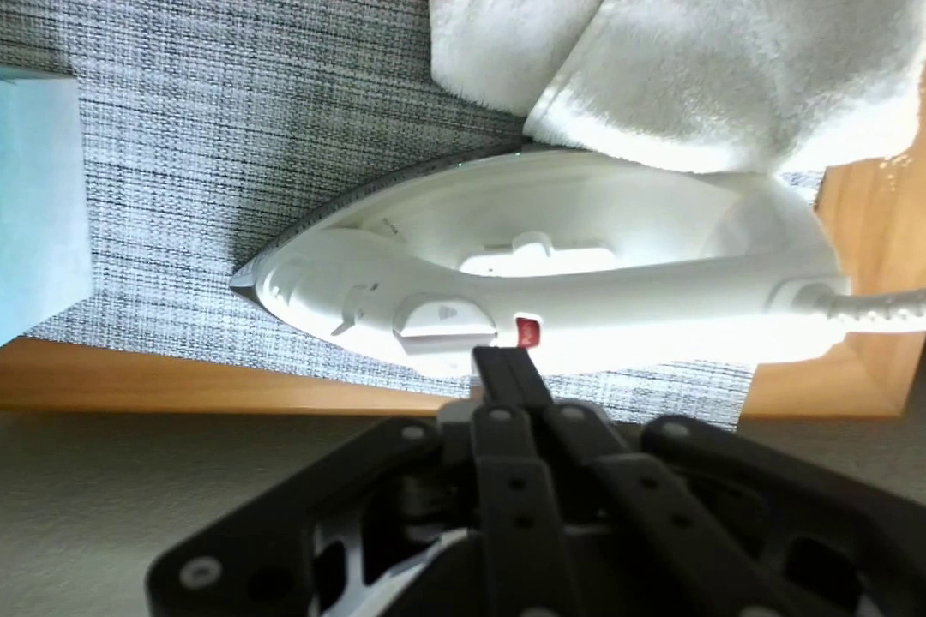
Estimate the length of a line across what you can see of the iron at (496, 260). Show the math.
True size ≈ 24.1 cm
Edges: (241, 267), (833, 251)
Size in pixels = sqrt((833 - 241)^2 + (267 - 251)^2) = 592 px
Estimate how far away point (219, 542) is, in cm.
9.1
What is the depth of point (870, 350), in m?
0.35
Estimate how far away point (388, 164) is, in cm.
31.4
